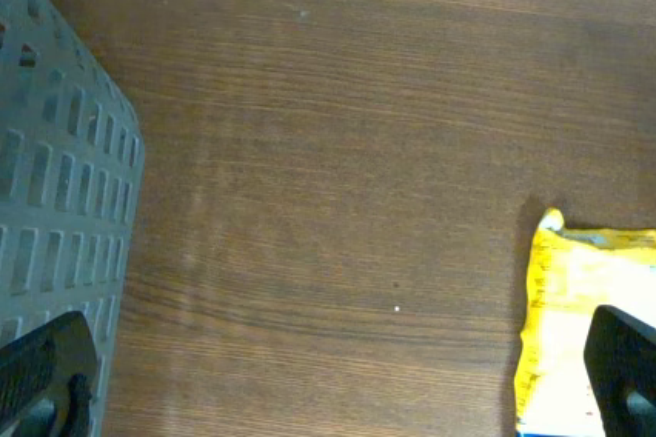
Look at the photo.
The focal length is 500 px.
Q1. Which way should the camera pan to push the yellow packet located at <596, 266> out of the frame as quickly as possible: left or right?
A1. left

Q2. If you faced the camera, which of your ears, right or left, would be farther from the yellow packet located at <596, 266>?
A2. right

